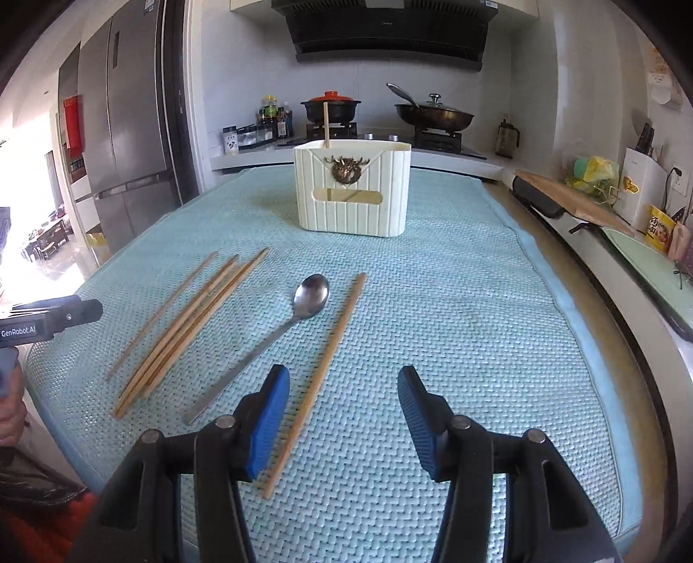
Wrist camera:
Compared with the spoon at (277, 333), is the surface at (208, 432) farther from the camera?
No
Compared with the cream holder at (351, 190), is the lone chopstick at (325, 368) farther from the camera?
No
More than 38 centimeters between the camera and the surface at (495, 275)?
No
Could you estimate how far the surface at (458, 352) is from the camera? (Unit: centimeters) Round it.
21 centimeters
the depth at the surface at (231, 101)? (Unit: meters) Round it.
0.83 meters
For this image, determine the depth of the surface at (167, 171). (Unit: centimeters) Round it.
81 centimeters
